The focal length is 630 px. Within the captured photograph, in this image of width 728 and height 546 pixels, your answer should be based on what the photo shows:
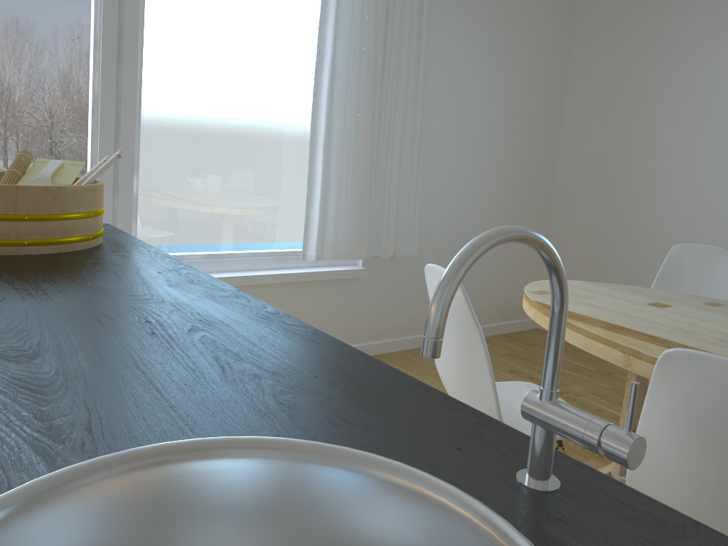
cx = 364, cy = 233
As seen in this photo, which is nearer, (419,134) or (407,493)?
(407,493)

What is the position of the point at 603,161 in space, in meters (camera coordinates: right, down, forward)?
(1.62, -0.49, 4.27)

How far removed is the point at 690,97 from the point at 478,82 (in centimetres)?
127

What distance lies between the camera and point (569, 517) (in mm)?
471

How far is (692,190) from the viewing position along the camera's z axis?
3800mm

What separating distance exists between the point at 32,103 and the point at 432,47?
2.16 m

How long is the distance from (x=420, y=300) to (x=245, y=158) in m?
1.46

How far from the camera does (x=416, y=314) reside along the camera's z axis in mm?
3948

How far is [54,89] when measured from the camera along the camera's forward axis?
2621mm

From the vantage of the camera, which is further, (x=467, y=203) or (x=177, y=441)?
(x=467, y=203)

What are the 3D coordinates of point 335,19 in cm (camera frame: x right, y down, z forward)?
(-15, -108, 318)

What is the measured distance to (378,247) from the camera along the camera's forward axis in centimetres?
356

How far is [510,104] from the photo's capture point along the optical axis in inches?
164

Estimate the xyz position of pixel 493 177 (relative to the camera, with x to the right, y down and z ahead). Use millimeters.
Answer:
(857, -371, 4178)

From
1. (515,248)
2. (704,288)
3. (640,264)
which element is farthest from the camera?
(515,248)

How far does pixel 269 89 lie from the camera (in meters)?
3.21

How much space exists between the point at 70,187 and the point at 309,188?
6.66 feet

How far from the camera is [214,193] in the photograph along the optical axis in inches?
123

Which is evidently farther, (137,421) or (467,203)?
(467,203)

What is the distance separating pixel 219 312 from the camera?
0.95 metres

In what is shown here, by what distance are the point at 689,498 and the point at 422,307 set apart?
276 centimetres

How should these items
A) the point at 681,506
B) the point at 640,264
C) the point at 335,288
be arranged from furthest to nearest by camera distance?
the point at 640,264
the point at 335,288
the point at 681,506

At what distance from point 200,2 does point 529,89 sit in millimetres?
2305
